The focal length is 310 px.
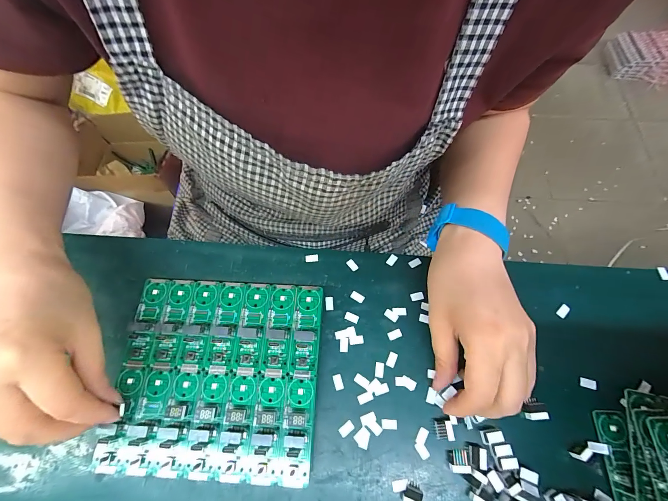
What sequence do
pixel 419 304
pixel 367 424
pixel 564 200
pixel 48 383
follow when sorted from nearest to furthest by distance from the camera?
pixel 48 383 < pixel 367 424 < pixel 419 304 < pixel 564 200

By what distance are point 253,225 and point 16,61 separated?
8.76 inches

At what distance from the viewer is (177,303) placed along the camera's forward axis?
254 mm

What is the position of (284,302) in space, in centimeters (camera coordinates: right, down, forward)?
(-4.1, 4.4, 25.3)

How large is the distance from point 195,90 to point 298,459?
25.0 centimetres

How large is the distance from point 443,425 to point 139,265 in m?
0.296

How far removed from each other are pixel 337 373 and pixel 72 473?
0.676ft

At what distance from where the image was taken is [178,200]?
0.462 meters

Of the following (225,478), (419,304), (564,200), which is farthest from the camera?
(564,200)

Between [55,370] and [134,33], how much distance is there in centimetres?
19.6

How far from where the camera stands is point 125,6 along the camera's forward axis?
16.2 cm

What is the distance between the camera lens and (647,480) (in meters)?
0.198

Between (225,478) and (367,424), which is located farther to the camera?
(367,424)

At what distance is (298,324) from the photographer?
246 mm

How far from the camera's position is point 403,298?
26.9 cm

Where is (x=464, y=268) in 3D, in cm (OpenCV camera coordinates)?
(9.3, 1.3, 21.7)

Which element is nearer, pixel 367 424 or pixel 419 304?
pixel 367 424

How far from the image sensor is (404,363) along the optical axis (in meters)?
0.248

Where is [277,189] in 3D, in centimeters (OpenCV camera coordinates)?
(-4.2, -4.6, 23.0)

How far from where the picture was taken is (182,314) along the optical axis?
251mm

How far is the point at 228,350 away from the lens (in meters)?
0.239

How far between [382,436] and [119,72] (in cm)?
30.1

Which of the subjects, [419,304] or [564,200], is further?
[564,200]
